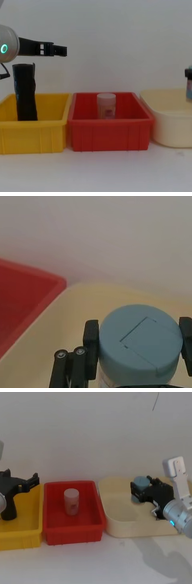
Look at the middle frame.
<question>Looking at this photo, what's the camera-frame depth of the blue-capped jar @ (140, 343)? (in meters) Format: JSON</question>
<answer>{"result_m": 0.154}</answer>
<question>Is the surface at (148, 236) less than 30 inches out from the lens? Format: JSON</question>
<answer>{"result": true}</answer>
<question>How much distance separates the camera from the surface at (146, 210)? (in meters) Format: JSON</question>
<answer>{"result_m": 0.348}</answer>
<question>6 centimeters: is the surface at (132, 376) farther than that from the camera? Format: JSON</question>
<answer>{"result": true}</answer>
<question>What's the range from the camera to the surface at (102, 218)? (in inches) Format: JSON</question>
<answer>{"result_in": 15.2}</answer>
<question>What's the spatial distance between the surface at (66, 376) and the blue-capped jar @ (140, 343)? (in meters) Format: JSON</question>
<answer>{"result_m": 0.043}</answer>
